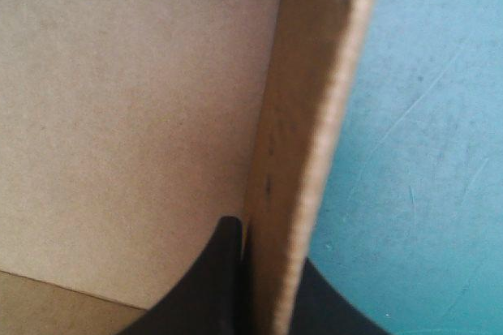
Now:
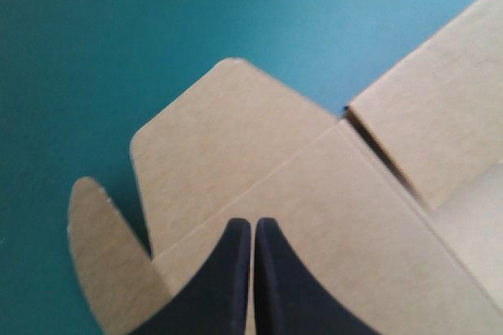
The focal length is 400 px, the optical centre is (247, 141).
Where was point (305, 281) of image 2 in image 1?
on the gripper
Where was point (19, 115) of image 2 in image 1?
out of view
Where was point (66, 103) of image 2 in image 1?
out of view
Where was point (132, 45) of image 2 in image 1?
out of view
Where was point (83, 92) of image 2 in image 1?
out of view
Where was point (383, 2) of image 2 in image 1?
out of view
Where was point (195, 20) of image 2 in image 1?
out of view
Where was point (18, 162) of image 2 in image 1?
out of view
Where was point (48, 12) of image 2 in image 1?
out of view
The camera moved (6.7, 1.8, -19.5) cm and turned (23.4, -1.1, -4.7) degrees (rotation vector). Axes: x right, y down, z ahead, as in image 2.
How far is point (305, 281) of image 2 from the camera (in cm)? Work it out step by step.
Same point in image 1: it moves with the camera, so can't triangulate
Depth ≈ 8.5 cm
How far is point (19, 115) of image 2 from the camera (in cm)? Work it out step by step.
Same point in image 1: out of view, so can't triangulate
Depth ≈ 43.4 cm
